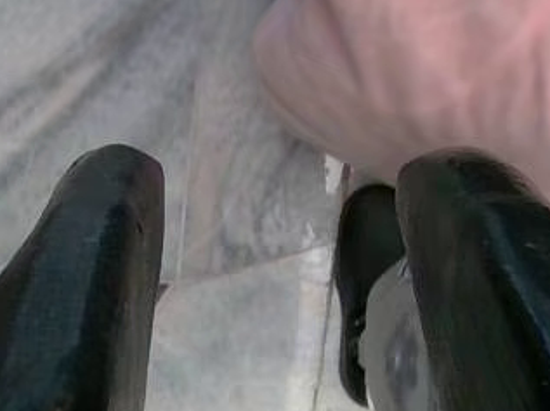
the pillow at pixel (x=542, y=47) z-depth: 331 mm
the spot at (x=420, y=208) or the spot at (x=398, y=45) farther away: The spot at (x=398, y=45)
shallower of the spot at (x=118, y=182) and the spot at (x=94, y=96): The spot at (x=118, y=182)
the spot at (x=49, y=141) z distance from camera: 662 mm
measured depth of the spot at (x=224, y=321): 667 mm
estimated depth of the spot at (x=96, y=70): 651 mm
